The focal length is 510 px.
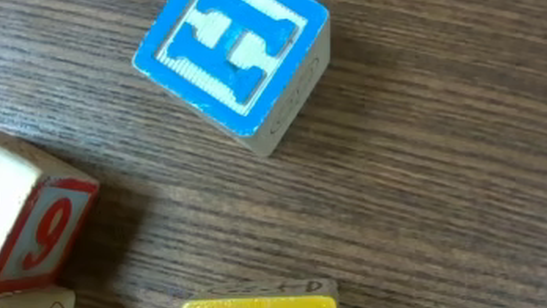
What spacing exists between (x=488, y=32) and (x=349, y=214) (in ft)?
0.190

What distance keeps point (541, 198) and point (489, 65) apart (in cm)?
3.5

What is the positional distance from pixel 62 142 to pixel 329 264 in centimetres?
7.7

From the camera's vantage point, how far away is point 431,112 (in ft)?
0.425

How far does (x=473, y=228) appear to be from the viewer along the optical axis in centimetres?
12.4

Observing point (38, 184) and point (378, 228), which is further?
point (378, 228)

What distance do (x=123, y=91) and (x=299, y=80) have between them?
0.053 metres

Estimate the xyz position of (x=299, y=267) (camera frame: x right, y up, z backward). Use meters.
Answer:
(0.006, -0.028, -0.125)

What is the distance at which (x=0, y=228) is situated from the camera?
0.100 m

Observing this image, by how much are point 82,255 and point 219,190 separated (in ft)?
0.130

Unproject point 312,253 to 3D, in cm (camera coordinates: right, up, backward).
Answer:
(0.9, -2.5, -12.6)

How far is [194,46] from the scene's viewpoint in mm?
101

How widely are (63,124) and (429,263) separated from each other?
3.97 inches

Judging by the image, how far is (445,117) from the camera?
12.9cm

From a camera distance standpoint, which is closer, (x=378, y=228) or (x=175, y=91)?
(x=175, y=91)

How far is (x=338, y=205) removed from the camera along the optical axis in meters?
0.127

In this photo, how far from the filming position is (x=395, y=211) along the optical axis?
12.7 cm

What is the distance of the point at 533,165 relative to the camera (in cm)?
12.5

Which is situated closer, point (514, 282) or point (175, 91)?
point (175, 91)

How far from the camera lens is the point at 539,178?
124 millimetres

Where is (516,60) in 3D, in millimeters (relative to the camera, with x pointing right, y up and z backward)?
(61, 23, -129)
